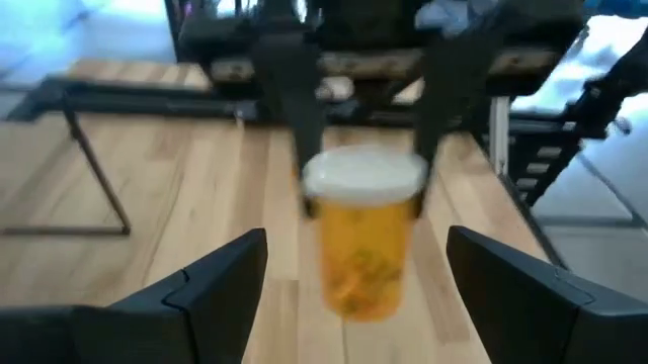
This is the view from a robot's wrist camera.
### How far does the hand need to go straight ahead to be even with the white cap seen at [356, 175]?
~1.1 centimeters

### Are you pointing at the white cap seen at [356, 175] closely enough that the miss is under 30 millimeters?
Yes

